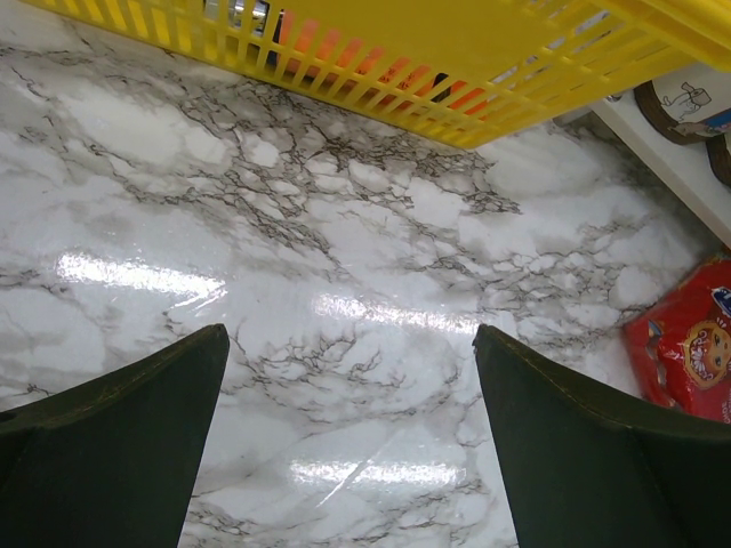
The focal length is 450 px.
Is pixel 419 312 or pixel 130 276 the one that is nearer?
pixel 130 276

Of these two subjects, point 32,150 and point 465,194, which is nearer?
point 32,150

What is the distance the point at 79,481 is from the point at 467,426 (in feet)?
1.211

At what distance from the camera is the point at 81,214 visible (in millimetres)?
309

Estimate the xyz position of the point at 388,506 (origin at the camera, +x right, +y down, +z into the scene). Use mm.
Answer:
(17, 188, 368)

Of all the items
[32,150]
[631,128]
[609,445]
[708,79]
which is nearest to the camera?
[609,445]

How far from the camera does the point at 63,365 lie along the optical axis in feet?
0.970

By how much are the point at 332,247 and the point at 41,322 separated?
0.211 metres

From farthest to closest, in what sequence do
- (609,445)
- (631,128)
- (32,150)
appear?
(631,128)
(32,150)
(609,445)

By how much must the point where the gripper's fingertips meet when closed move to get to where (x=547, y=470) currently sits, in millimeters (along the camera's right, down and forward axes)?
(43, 21, -58)

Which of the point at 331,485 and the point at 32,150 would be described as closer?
the point at 32,150

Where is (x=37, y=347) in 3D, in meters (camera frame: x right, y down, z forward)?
(-0.219, 0.045, 0.292)

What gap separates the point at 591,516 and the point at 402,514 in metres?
0.337

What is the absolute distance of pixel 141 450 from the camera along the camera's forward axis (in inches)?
3.74

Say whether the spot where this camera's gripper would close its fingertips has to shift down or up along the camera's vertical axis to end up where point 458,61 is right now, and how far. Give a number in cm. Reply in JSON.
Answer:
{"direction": "up", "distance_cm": 15.6}

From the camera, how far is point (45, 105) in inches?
12.07

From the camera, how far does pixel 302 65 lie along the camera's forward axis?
319 mm

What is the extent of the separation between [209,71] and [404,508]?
390 millimetres

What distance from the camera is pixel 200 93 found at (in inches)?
13.62

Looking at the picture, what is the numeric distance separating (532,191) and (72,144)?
1.327ft

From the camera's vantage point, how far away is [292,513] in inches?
13.39

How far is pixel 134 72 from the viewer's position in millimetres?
330

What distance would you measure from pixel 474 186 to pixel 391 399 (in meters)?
0.215

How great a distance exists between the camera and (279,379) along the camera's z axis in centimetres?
34.6

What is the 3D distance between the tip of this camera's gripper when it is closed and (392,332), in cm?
23.9

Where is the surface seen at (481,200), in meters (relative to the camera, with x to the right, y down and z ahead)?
(0.109, -0.077, 0.433)

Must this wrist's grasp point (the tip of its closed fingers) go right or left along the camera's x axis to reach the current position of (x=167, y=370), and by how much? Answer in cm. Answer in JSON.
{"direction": "left", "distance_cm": 4.2}
